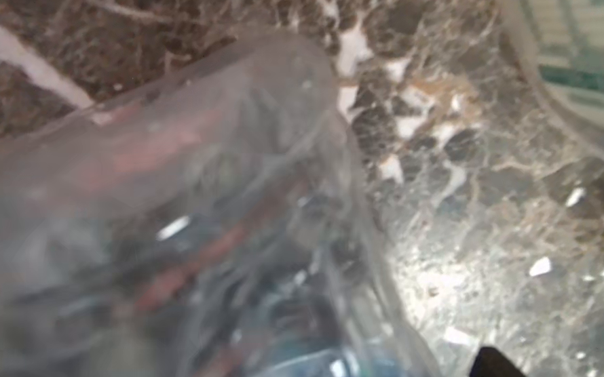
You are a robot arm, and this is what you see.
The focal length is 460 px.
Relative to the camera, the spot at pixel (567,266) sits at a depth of 13.5 cm.
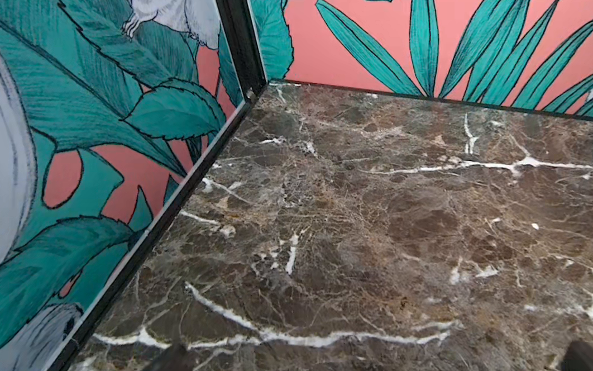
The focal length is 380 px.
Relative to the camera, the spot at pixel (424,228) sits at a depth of 35.3 cm.
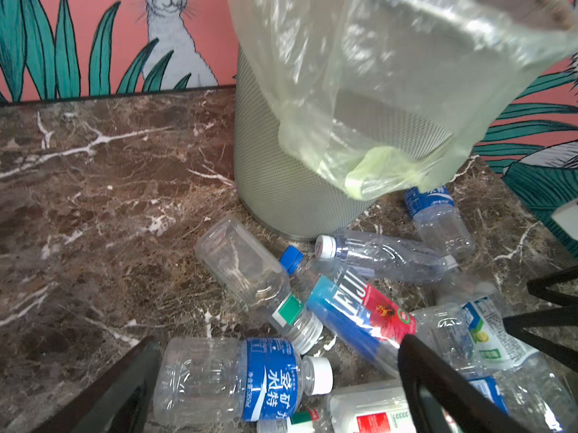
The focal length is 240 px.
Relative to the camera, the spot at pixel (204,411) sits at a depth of 20.4 cm.
